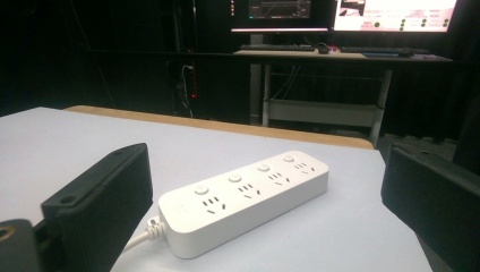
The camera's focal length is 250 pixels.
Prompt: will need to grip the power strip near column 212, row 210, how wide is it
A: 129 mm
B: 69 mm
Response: B: 69 mm

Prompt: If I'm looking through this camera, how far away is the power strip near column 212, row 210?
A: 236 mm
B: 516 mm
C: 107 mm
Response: A: 236 mm

